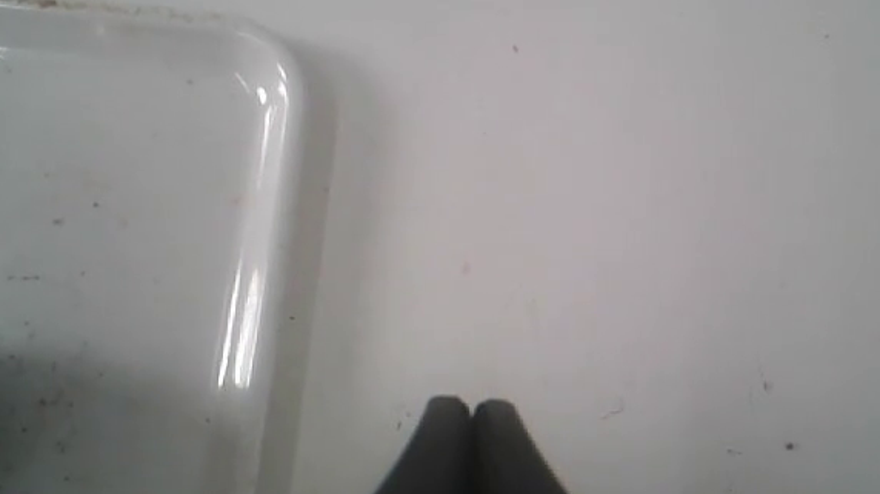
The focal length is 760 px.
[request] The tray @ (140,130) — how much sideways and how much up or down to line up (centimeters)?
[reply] 10.5 to the left / 2.5 up
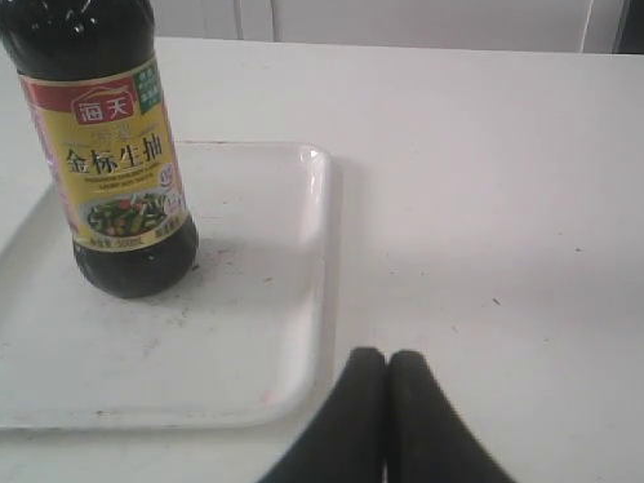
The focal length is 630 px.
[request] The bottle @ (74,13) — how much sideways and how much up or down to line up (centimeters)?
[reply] 13.0 to the left / 6.2 up
